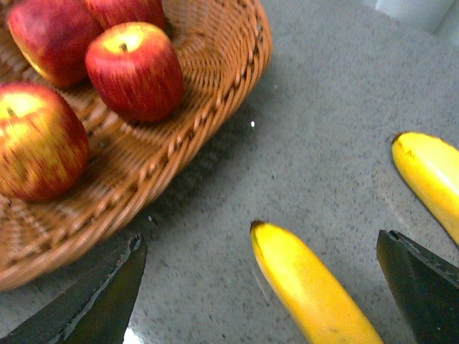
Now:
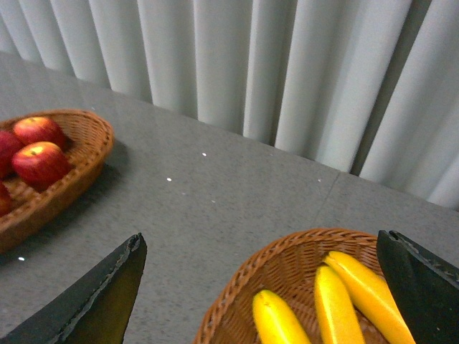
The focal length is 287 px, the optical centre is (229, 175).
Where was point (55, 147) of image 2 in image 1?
[163, 38]
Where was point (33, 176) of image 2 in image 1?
[124, 98]
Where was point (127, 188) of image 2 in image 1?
[283, 136]
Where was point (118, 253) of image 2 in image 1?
on the gripper
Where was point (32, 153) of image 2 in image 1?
[122, 48]
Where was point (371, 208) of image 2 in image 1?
out of view
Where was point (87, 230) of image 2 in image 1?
[226, 221]
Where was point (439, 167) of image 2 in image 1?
out of view
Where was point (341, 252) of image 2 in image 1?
out of view
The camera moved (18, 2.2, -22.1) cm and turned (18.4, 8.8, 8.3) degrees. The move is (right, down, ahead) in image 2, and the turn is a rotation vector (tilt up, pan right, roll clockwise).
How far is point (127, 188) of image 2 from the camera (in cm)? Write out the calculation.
In image 1: (283, 136)
Lens distortion: small
With the camera's turn undone = (283, 136) rotated by (-18.4, -8.8, -8.3) degrees = (239, 225)
Shift in x = 239 - 127 = 112 px
Pixels from centre = 239 - 229 = 10 px
Depth = (focal length · move right - pixels from centre · move ahead) / shift = (287 · 18 - 10 · (-22.1)) / 112 = (5166 - (-221)) / 112 = 5387 / 112 = 48.1 cm
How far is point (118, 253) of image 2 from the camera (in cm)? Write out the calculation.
In image 1: it moves with the camera, so can't triangulate
Estimated depth ≈ 8.6 cm
